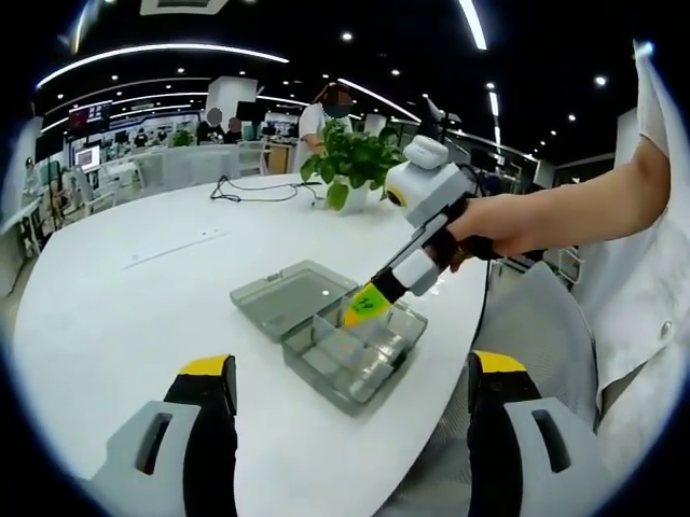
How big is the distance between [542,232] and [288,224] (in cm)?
57.3

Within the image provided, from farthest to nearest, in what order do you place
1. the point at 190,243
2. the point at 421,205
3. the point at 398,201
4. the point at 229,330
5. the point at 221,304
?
the point at 190,243 → the point at 221,304 → the point at 229,330 → the point at 398,201 → the point at 421,205

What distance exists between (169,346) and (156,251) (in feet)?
0.949

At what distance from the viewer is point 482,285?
18.90 inches

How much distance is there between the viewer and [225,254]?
422 mm

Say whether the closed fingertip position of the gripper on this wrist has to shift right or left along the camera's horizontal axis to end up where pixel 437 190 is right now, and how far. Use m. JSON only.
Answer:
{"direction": "right", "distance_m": 0.074}

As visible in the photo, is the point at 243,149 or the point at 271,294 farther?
the point at 243,149

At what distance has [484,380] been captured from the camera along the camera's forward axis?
0.072m

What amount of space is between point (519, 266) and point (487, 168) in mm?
2593

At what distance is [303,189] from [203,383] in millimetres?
995

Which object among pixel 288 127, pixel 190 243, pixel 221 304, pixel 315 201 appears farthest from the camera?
pixel 288 127

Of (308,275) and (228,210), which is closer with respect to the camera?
(308,275)

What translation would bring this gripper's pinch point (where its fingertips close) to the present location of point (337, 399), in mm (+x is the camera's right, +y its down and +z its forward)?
(-17, 98, 99)

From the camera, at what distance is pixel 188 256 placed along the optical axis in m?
0.388

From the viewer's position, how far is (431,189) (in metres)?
0.186

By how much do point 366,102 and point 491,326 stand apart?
5.934 meters

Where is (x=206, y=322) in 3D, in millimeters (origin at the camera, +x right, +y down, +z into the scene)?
(-203, 93, 266)

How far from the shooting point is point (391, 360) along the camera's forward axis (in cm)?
27.3

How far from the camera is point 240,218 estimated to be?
0.599 meters

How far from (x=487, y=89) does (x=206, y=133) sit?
5.153m

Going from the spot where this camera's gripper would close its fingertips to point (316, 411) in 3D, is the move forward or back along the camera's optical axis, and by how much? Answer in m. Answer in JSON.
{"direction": "forward", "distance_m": 0.081}

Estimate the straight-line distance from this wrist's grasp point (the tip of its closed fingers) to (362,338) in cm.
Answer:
19.4

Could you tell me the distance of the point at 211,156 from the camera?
3.150 ft

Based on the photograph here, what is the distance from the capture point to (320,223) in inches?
25.54

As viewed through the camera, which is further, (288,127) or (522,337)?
(288,127)

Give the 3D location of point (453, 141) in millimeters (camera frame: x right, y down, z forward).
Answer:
(2457, -2746, 4495)

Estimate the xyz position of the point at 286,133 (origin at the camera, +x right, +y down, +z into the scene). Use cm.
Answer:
(-159.4, -311.3, 493.1)
